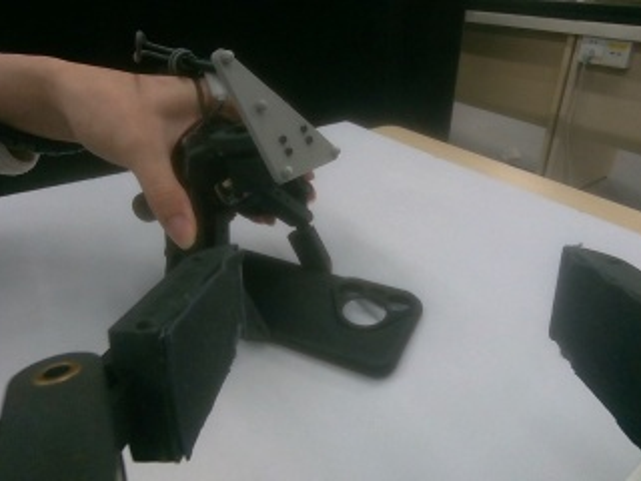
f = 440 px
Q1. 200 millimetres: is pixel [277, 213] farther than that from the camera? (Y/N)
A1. Y.

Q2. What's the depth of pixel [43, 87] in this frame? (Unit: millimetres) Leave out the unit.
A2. 276

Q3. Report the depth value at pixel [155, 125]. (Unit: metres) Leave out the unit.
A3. 0.264

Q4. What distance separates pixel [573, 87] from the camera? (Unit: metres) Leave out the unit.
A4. 1.528

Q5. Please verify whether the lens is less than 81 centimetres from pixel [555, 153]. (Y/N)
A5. N.

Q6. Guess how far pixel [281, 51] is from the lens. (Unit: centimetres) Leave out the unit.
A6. 137.9

